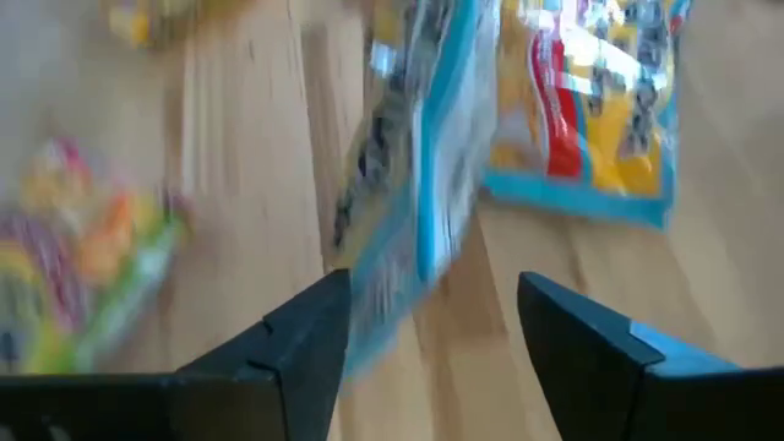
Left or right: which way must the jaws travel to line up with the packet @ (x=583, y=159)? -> right
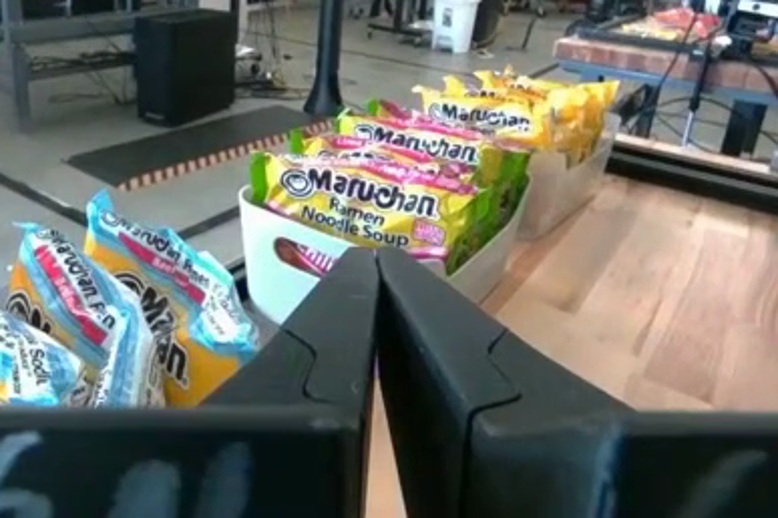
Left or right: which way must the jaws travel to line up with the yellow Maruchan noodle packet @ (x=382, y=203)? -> right
